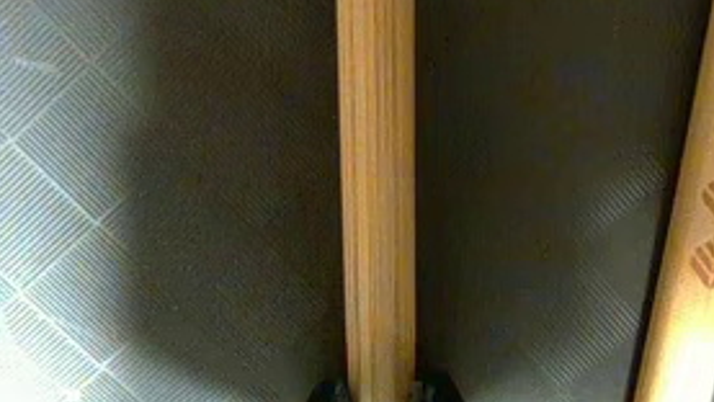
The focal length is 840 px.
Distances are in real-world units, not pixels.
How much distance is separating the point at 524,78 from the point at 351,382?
0.04 meters

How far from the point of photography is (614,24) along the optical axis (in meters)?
0.09

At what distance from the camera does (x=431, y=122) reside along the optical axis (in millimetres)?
88

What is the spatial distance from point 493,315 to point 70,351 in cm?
4.8

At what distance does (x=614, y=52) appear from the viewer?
3.40 inches

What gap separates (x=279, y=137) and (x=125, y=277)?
2.4 cm

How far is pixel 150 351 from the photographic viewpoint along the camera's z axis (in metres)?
0.10

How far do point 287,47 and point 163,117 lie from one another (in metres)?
0.01

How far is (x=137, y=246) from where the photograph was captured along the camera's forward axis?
93 mm

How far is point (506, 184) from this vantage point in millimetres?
91

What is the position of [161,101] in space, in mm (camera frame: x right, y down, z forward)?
(-21, -11, 88)

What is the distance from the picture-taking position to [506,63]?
8.7 cm

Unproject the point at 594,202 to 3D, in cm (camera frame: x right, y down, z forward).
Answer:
(2.6, 0.0, 9.2)

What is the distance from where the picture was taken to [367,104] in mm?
84

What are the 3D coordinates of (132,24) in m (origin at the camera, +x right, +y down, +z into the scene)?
(-0.023, -0.018, 0.085)

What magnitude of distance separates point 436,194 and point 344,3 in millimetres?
23

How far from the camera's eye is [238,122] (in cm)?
8.9

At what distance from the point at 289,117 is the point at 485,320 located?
0.03m
